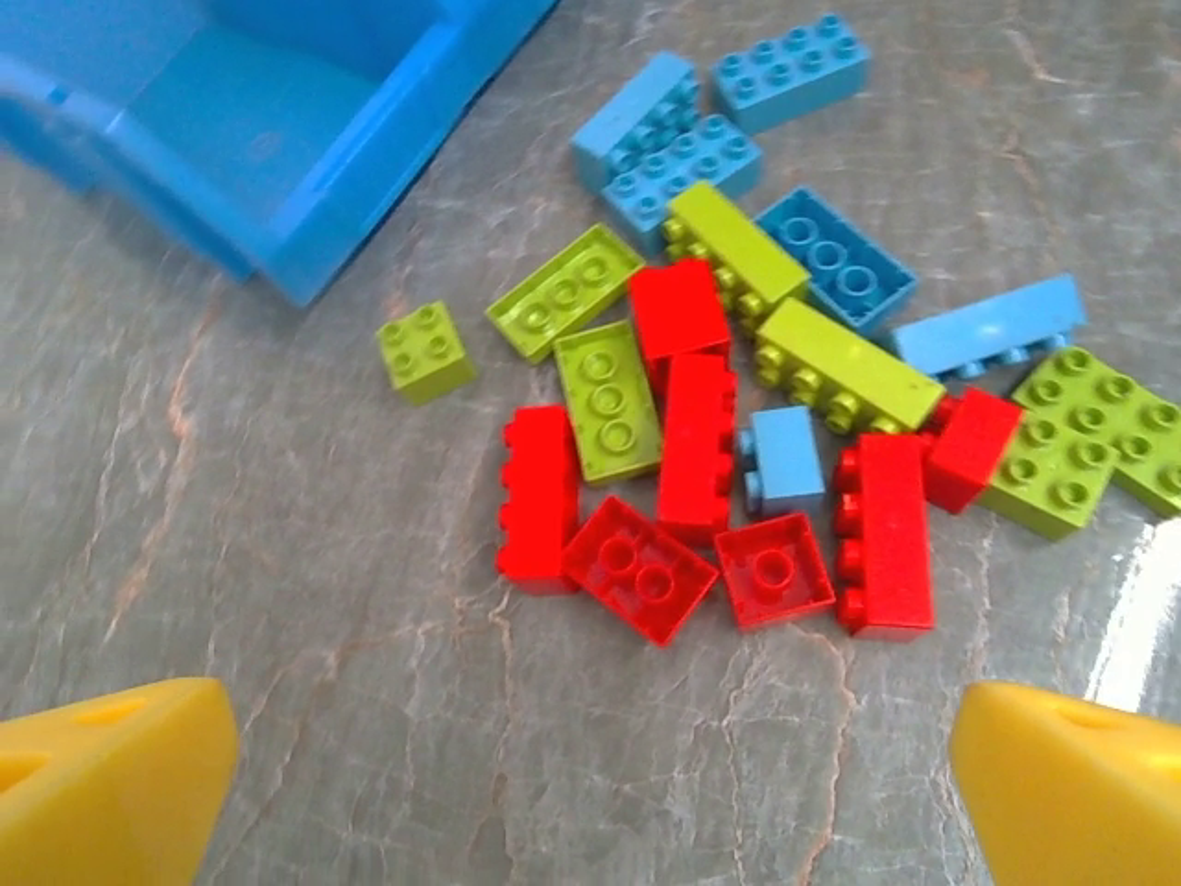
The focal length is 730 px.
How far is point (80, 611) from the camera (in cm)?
30.5
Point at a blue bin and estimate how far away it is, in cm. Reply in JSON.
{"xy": [264, 128], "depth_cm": 39.7}
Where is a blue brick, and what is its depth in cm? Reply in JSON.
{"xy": [862, 285], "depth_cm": 27.9}
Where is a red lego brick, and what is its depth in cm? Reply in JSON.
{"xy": [630, 563], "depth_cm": 26.1}
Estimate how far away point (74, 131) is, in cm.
26.0
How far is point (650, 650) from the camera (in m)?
0.258
